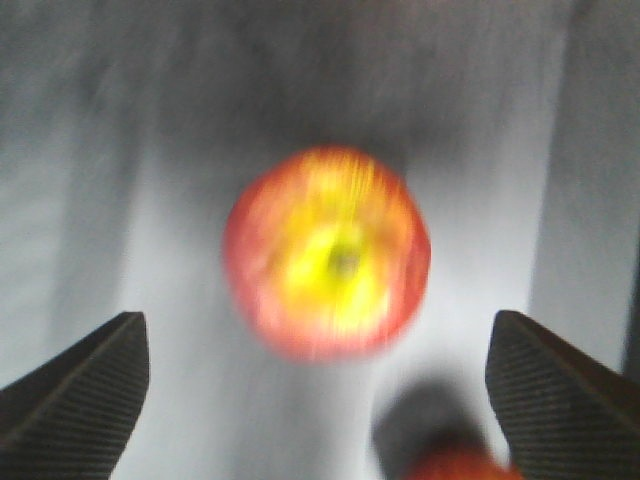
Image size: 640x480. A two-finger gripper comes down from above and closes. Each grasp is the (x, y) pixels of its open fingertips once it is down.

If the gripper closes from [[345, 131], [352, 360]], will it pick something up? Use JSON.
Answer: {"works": true}

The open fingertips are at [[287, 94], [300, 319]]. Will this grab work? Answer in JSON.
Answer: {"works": false, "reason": "finger_hits_object"}

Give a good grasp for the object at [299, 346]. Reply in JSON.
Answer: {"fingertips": [[211, 243], [449, 252]]}

